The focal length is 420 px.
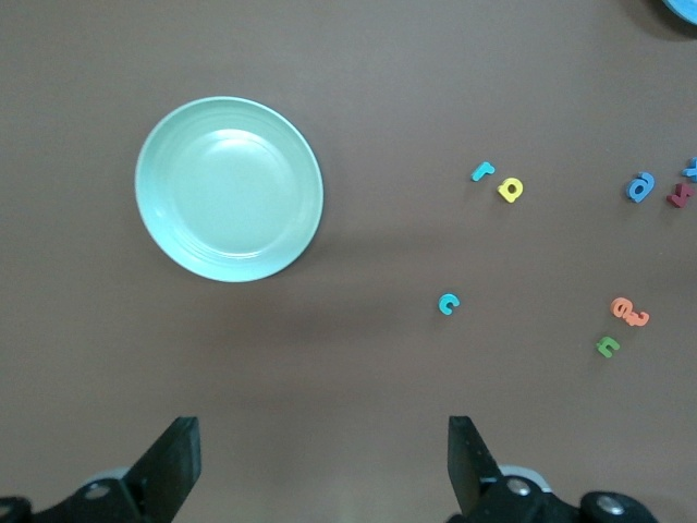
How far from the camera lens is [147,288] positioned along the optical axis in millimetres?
498

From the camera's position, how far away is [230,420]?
55.0cm

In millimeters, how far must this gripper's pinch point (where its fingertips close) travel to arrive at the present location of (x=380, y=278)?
357

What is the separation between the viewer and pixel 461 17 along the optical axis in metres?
0.447

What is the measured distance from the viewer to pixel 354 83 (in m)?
0.457

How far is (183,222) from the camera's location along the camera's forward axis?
1.558 ft

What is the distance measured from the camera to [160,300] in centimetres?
50.2

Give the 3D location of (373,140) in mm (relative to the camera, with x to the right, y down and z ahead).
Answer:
(24, -142, 473)

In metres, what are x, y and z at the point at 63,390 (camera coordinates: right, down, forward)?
(-0.361, 0.156, 0.523)

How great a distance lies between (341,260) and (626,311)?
378 mm

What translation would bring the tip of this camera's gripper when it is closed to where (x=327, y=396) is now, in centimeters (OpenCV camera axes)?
(-2.2, 10.7, 38.7)

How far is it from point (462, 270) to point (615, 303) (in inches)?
8.33

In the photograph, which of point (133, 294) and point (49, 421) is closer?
point (133, 294)

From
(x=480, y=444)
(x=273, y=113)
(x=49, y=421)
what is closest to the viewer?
(x=480, y=444)

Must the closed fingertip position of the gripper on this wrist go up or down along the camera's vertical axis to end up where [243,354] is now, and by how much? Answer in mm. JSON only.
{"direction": "down", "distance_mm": 48}

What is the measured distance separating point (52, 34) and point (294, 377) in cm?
45.6

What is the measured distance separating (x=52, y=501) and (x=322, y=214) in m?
0.532

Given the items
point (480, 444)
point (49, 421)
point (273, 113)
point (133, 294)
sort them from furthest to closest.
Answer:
point (49, 421)
point (133, 294)
point (273, 113)
point (480, 444)

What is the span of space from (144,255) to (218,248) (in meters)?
0.088

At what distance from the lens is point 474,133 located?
0.479 meters

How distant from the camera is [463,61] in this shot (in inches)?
18.06

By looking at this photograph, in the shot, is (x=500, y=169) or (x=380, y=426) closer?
(x=500, y=169)

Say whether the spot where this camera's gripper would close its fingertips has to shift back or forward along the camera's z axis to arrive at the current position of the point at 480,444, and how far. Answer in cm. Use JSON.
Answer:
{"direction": "back", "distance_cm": 3.7}

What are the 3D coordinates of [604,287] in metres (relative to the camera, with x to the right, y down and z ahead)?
(0.327, 0.027, 0.541)

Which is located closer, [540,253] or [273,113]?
[273,113]

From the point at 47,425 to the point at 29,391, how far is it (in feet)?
0.165

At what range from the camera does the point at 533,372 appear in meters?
0.566
